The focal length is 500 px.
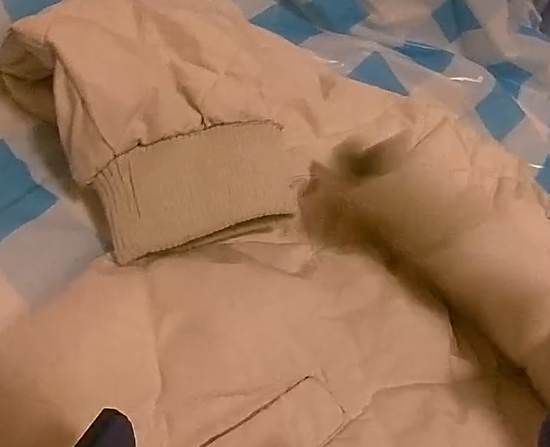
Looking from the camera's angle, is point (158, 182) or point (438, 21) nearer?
point (158, 182)

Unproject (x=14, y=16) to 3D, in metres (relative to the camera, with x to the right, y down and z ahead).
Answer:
(-0.181, -0.144, 0.292)

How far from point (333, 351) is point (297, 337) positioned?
0.064 ft

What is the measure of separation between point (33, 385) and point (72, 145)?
0.12 metres

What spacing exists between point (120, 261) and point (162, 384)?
0.230 ft

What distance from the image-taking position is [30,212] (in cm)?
24.1

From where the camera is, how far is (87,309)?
0.21 metres

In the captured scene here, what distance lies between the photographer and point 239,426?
19.5cm

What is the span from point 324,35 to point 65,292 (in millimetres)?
363

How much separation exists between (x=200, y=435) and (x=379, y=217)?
17.4 centimetres

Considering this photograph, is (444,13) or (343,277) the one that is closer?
(343,277)

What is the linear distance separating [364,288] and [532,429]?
0.435 feet

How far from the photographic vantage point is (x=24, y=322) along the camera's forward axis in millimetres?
201

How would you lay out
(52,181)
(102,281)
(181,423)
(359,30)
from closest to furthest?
(181,423), (102,281), (52,181), (359,30)

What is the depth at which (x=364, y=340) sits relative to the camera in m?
0.25

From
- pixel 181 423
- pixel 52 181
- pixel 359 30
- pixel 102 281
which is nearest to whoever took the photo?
pixel 181 423

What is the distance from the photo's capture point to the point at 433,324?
276mm

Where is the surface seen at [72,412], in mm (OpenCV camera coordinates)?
(-81, 71, 175)

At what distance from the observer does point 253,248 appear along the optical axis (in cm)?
27.2

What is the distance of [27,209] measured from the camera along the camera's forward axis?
24.1 centimetres

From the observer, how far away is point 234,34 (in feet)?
0.98

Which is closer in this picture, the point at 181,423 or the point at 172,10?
the point at 181,423

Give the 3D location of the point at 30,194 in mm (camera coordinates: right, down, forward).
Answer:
(-131, -18, 247)
